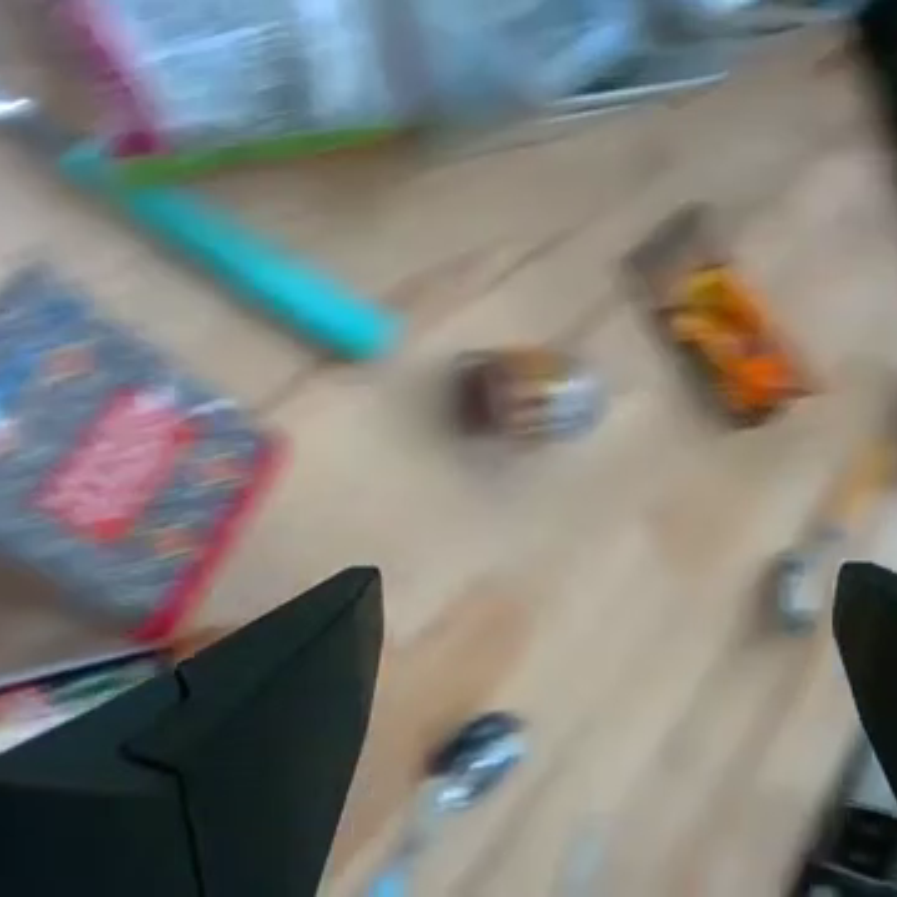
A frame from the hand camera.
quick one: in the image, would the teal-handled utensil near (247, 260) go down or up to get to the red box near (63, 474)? down
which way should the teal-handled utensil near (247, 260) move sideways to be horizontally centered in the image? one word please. right
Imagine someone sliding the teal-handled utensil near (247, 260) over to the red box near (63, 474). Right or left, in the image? left
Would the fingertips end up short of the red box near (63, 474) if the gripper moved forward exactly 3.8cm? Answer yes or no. yes
